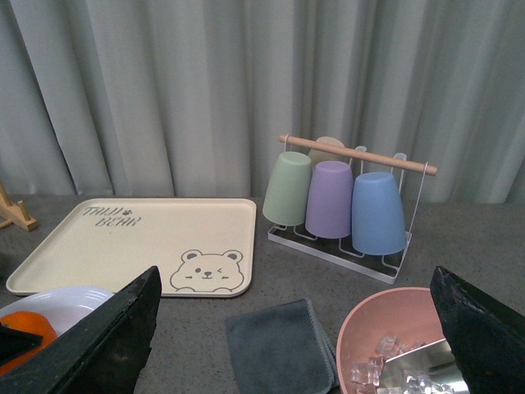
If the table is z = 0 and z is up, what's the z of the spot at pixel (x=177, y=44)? 32.0cm
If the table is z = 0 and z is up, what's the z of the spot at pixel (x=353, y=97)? 22.1cm
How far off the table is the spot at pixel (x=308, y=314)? 1.7cm
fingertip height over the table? 30.1cm
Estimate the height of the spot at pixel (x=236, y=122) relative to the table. 17.3cm
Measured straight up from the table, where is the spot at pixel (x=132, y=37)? 33.1cm
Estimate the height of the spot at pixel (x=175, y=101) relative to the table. 21.6cm
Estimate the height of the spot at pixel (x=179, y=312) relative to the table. 0.0cm
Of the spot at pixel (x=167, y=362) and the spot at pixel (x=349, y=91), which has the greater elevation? the spot at pixel (x=349, y=91)
